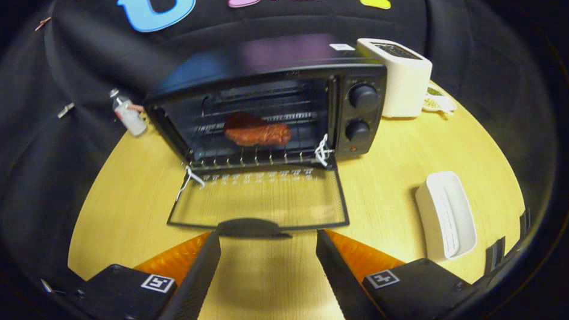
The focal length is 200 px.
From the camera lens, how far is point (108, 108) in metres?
0.591

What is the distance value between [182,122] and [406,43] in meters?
0.966

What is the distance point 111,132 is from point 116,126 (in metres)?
0.042

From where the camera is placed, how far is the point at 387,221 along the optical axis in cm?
24.1

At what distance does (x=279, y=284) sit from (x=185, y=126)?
319mm

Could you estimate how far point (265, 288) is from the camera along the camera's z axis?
0.669ft

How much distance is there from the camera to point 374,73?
20.1 cm

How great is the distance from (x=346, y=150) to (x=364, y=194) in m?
0.083

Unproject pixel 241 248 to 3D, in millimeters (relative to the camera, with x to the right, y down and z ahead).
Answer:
(-59, 146, 251)

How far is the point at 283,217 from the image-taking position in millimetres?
272

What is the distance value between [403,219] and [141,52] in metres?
0.954

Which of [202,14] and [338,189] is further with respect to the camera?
[202,14]

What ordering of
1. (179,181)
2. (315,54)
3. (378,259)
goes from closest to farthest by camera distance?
(378,259) → (315,54) → (179,181)

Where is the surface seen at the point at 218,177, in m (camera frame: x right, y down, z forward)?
(-0.118, 0.037, 0.343)

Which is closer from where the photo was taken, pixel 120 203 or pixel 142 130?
pixel 120 203

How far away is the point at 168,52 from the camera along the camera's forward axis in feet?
1.776

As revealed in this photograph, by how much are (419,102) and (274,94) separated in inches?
12.95

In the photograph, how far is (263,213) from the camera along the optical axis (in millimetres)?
281

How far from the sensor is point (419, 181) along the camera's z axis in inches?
10.82

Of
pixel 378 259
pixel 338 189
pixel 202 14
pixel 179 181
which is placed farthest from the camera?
pixel 202 14

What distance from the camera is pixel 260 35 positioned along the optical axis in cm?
57.3

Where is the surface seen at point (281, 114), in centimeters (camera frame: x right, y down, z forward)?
(-0.5, -9.9, 37.0)

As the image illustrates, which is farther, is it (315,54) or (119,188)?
(119,188)
